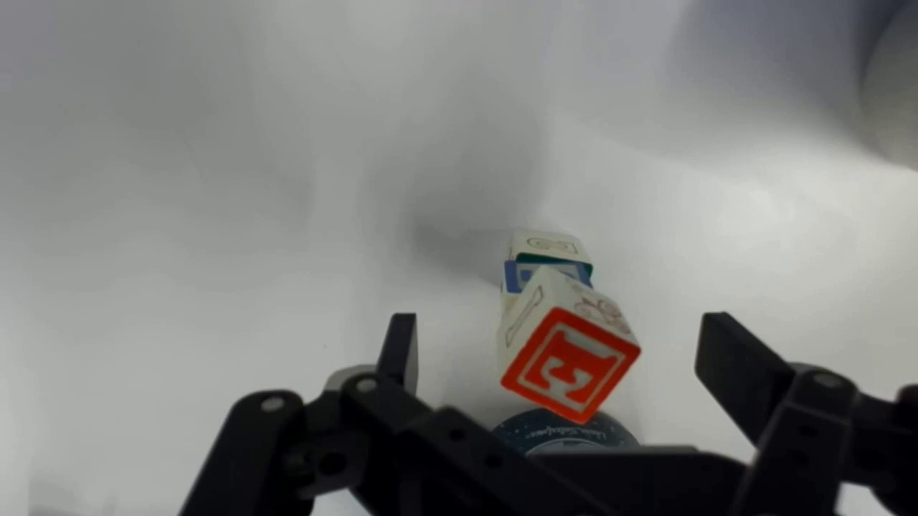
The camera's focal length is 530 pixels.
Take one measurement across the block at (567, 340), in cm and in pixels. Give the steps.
Physical span ≈ 4.0 cm
Opposite edges: (535, 401), (595, 291)
Apparent span = sqrt((595 - 535)^2 + (401 - 291)^2) = 125 px
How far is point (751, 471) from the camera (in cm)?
7.9
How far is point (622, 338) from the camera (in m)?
0.148
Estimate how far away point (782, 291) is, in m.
0.238
